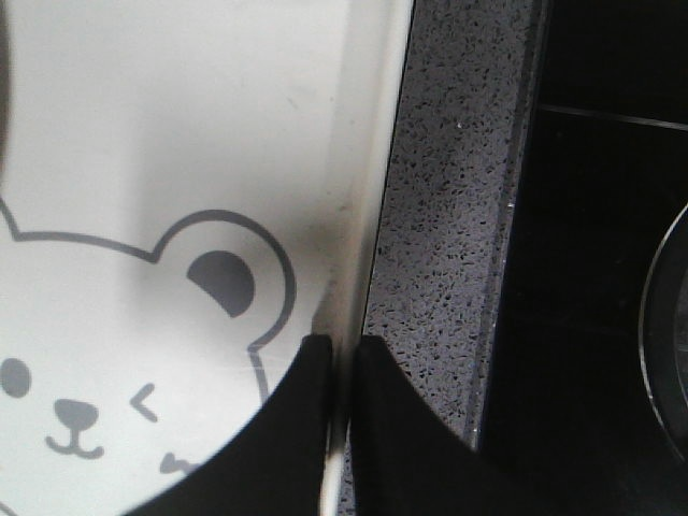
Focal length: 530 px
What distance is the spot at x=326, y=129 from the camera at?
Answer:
Approximately 12.7cm.
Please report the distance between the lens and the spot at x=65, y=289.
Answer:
The spot at x=65, y=289 sits about 13.4cm away.
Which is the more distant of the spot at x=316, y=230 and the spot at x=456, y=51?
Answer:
The spot at x=456, y=51 is more distant.
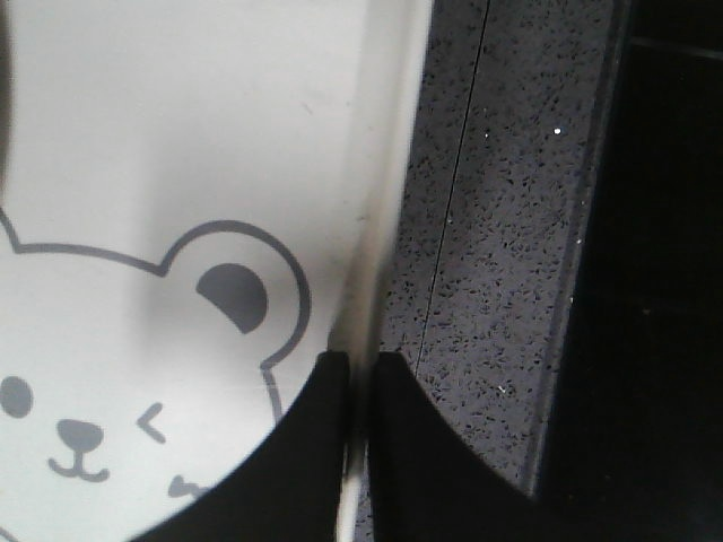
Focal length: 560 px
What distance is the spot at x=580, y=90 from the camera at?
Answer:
Approximately 24.7cm.
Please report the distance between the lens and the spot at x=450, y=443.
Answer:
The spot at x=450, y=443 sits about 8.3cm away.
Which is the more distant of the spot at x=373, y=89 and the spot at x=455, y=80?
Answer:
The spot at x=455, y=80 is more distant.
